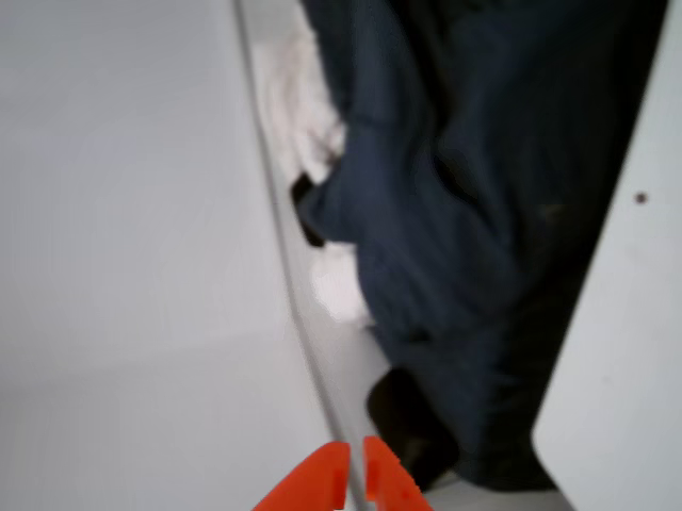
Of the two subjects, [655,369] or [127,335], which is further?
[127,335]

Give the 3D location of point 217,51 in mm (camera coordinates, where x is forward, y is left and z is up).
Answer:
(1043, 339, 591)

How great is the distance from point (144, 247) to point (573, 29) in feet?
3.78

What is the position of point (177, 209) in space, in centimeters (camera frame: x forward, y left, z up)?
(113.5, 49.3, 16.1)

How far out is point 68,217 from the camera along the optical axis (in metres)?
1.04

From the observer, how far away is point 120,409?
3.488 feet

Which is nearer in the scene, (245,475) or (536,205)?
(536,205)

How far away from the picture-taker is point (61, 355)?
1.15 meters

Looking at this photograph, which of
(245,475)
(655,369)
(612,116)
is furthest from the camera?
(245,475)

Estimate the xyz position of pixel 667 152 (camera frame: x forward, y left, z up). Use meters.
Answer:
(0.229, -0.207, 0.069)

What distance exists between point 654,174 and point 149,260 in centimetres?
121.1

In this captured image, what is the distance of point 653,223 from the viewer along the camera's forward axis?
24.7cm

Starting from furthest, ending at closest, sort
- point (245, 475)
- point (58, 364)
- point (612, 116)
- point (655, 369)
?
point (58, 364), point (245, 475), point (612, 116), point (655, 369)

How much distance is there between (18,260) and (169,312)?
1.406 ft

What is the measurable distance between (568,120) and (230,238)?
1037 millimetres

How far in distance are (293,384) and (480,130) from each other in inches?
36.21

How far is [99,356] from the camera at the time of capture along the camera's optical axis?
1192mm

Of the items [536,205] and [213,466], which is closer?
[536,205]

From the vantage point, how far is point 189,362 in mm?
1208

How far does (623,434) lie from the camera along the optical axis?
30.0 cm

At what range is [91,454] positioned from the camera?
0.95 meters

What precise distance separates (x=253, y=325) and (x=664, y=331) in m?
1.23

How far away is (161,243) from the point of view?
1150 millimetres
